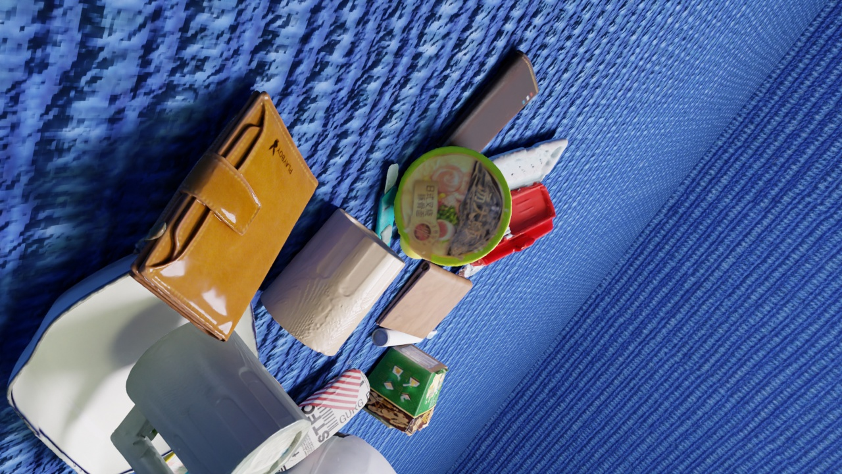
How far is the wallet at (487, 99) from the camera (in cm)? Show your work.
Edges: (524, 53), (442, 146)
Real size: about 12.8 cm
Apparent size = sqrt((524 - 442)^2 + (146 - 53)^2) = 124 px
Focal length: about 600 px
Distance = focal length * real size / apparent size = 600 * 12.8 / 124 = 61.9 cm
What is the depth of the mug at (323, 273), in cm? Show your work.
Edges: (375, 232), (290, 334)
Real size: about 12.1 cm
Apparent size = sqrt((375 - 290)^2 + (334 - 232)^2) = 133 px
Distance = focal length * real size / apparent size = 600 * 12.1 / 133 = 54.6 cm
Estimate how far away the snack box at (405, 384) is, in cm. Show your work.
Edges: (419, 349), (387, 426)
Real size: about 13.4 cm
Apparent size = sqrt((419 - 387)^2 + (426 - 349)^2) = 83 px
Distance = focal length * real size / apparent size = 600 * 13.4 / 83 = 96.9 cm
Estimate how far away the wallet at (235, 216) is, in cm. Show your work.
Edges: (268, 94), (150, 292)
Real size: about 14.3 cm
Apparent size = sqrt((268 - 150)^2 + (292 - 94)^2) = 230 px
Distance = focal length * real size / apparent size = 600 * 14.3 / 230 = 37.3 cm
